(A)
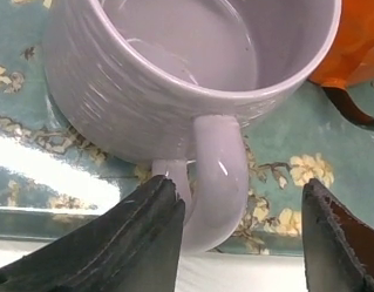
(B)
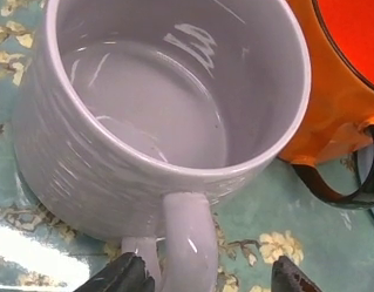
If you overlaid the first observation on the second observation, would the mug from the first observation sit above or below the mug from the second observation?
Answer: above
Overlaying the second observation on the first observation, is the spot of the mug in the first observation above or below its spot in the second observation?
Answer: above
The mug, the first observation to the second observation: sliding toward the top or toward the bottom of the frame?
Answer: toward the bottom
